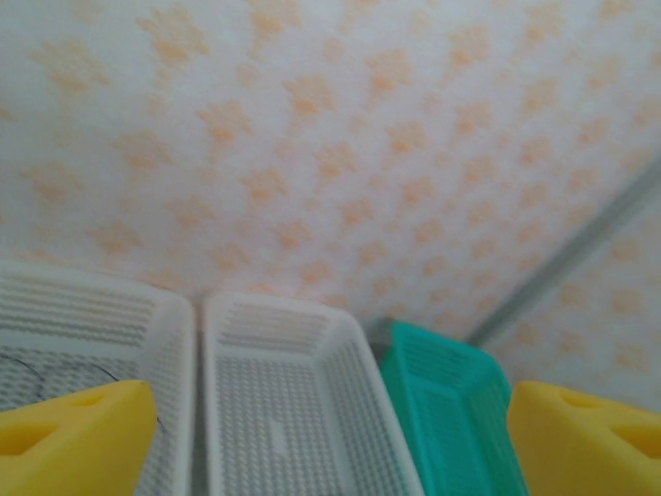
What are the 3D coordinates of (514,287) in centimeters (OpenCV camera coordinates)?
(40.0, 8.2, 85.5)

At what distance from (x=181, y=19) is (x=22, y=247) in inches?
12.37

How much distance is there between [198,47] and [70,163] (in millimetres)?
179

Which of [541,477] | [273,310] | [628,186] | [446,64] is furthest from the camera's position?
[628,186]

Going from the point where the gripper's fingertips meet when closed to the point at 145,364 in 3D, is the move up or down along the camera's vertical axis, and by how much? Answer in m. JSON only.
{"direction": "down", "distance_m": 0.119}

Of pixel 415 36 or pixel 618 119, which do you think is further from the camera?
pixel 618 119

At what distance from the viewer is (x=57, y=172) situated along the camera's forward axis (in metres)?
0.414

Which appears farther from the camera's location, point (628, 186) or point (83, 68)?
point (628, 186)

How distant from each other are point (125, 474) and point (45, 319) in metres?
0.515

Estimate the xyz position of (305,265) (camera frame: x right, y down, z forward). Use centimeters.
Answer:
(-3.1, 2.4, 61.9)

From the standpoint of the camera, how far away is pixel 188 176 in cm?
46.1

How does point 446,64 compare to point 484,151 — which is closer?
point 446,64

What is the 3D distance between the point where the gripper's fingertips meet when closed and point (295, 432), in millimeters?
548

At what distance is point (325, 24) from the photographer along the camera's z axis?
393 millimetres

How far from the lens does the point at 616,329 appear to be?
72.2 cm

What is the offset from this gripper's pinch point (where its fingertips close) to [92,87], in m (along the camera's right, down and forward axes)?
(-0.216, -0.184, 0.278)

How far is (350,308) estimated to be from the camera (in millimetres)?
732

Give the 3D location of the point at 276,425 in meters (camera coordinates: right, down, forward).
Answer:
(-0.071, 0.253, 0.581)

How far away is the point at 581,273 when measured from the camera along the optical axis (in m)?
0.784

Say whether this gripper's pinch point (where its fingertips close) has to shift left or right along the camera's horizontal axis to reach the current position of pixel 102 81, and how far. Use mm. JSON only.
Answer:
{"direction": "left", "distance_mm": 206}

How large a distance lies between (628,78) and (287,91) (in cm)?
47.4

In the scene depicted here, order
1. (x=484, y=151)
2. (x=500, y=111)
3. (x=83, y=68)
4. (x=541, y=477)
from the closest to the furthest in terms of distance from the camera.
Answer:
1. (x=541, y=477)
2. (x=83, y=68)
3. (x=500, y=111)
4. (x=484, y=151)

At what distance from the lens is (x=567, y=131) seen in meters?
0.587

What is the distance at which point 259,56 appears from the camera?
0.396 meters

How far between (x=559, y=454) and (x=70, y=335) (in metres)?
0.579

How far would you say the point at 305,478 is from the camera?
544 mm

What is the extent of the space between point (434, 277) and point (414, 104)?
355 millimetres
